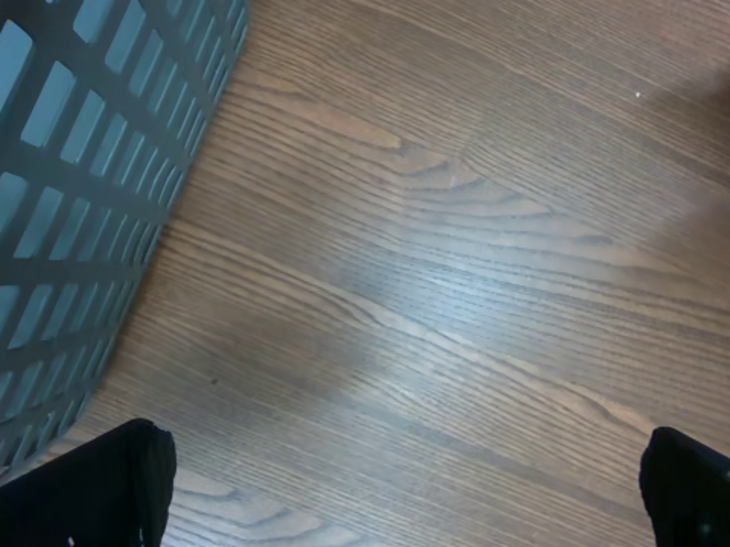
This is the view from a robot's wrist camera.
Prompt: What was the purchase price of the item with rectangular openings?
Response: The photo cannot tell.

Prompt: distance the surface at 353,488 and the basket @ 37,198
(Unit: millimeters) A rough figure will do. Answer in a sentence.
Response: That's roughly 283mm.

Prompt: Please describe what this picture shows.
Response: The picture shows a wood-grain surface with part of a grey-blue plastic basket at the upper left and two dark gripper fingers at the lower corners.

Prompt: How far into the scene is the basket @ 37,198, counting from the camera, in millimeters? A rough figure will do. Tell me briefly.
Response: Somewhere near 178mm.

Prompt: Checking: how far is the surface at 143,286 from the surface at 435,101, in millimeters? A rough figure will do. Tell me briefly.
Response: Approximately 255mm.

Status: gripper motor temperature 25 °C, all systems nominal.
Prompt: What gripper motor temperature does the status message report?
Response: 25 °C.

